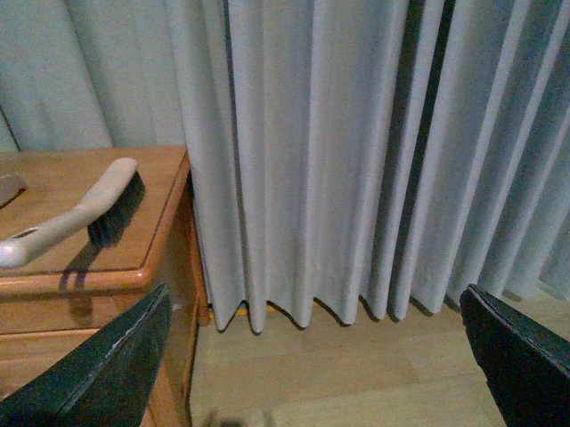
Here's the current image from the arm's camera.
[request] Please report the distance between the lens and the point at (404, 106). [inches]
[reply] 27.9 inches
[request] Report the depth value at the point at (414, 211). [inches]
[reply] 33.1 inches
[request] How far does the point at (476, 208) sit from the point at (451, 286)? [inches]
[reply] 11.3 inches
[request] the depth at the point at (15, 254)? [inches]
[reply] 11.0 inches
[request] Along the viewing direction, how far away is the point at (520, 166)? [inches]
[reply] 34.9 inches
